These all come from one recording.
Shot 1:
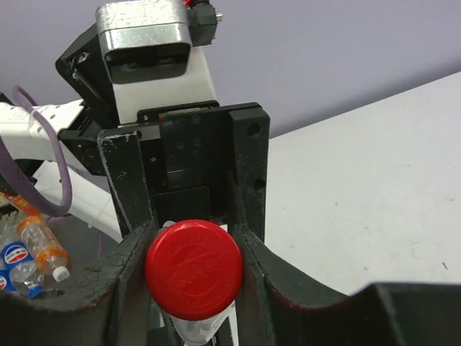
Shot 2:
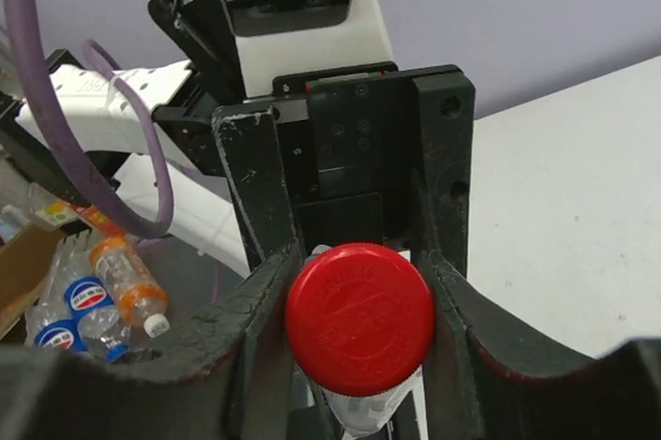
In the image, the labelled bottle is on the left.
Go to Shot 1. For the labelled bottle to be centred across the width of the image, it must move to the right.
